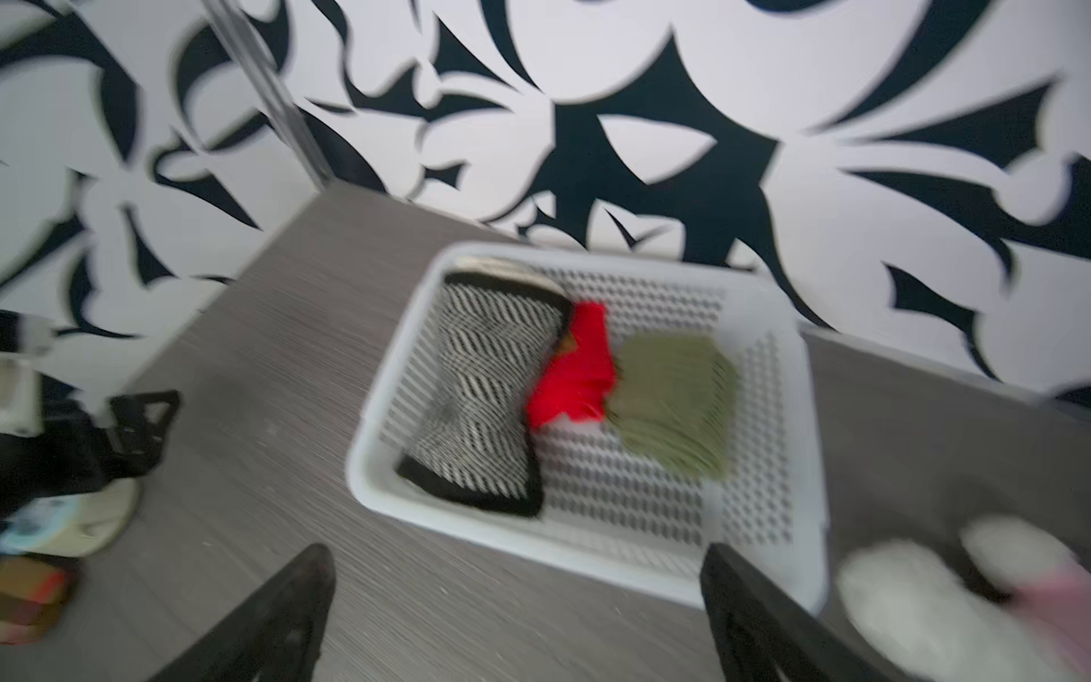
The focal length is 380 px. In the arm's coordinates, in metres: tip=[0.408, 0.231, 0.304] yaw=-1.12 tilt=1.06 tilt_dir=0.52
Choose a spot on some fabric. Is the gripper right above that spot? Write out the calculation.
Fabric: pixel (471, 460)
Where the gripper would land: (574, 601)
Offset right in the picture: about -0.077 m
Offset up in the picture: about 0.089 m
Picture right, in the arm's axes = (cos(yaw), sin(yaw)) = (cos(-1.12), sin(-1.12)) = (0.436, -0.900)
Picture up, in the arm's axes = (-sin(yaw), cos(yaw)) = (0.900, 0.436)
Move = offset right * picture right + offset up * picture up = -0.077 * (0.436, -0.900) + 0.089 * (0.900, 0.436) = (0.047, 0.108) m
Goal = tip + move = (0.408, 0.231) + (0.047, 0.108) = (0.455, 0.339) m
Length of the move = sqrt(0.047^2 + 0.108^2) = 0.118 m
Lined up (within 0.02 m)? 0.118 >= 0.02, so no
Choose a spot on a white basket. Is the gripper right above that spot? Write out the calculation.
White basket: pixel (627, 527)
Where the gripper would land: (574, 601)
Offset right in the picture: about 0.052 m
Offset up in the picture: about 0.055 m
Picture right, in the arm's axes = (cos(yaw), sin(yaw)) = (cos(-1.12), sin(-1.12)) = (0.436, -0.900)
Picture up, in the arm's axes = (-sin(yaw), cos(yaw)) = (0.900, 0.436)
Move = offset right * picture right + offset up * picture up = 0.052 * (0.436, -0.900) + 0.055 * (0.900, 0.436) = (0.072, -0.023) m
Goal = tip + move = (0.408, 0.231) + (0.072, -0.023) = (0.480, 0.208) m
Length of the move = sqrt(0.072^2 + (-0.023)^2) = 0.076 m
Lined up (within 0.02 m)? 0.076 >= 0.02, so no
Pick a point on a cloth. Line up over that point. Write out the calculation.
Cloth: pixel (672, 399)
Where the gripper would land: (574, 601)
Offset right in the picture: about 0.097 m
Offset up in the picture: about 0.140 m
Picture right, in the arm's axes = (cos(yaw), sin(yaw)) = (cos(-1.12), sin(-1.12)) = (0.436, -0.900)
Picture up, in the arm's axes = (-sin(yaw), cos(yaw)) = (0.900, 0.436)
Move = offset right * picture right + offset up * picture up = 0.097 * (0.436, -0.900) + 0.140 * (0.900, 0.436) = (0.168, -0.026) m
Goal = tip + move = (0.408, 0.231) + (0.168, -0.026) = (0.576, 0.205) m
Length of the move = sqrt(0.168^2 + (-0.026)^2) = 0.170 m
Already lined up (within 0.02 m)? 0.170 >= 0.02, so no
